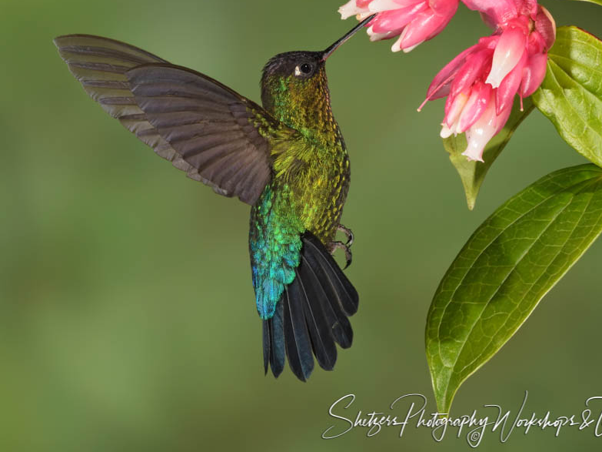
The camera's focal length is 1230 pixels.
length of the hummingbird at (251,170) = 4.3 inches
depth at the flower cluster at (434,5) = 12.7 inches
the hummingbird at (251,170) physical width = 2.6 inches
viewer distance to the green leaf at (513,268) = 14.3 inches
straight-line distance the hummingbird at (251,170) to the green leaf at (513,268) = 3.2 inches
